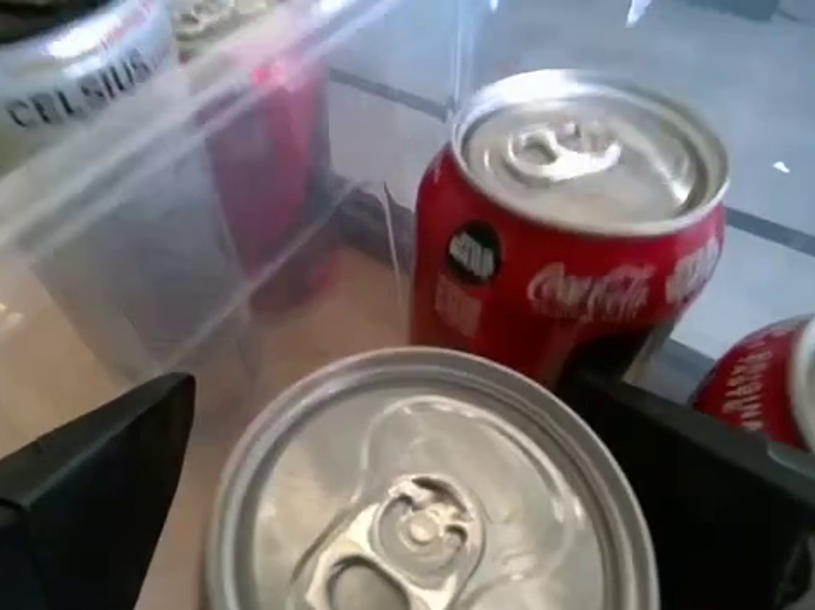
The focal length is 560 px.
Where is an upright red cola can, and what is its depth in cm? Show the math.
Pixel: (567, 235)
Edges: (420, 181), (711, 275)
Size in pixels = √((711 - 420)² + (275 - 181)²) = 306 px
Actual size ≈ 6.4 cm
Depth = focal length · actual size / size in pixels = 560 · 6.4 / 306 = 11.7 cm
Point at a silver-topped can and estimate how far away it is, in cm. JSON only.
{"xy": [429, 490], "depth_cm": 7.5}
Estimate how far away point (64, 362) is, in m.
0.252
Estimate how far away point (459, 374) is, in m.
0.084
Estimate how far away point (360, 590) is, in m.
0.070
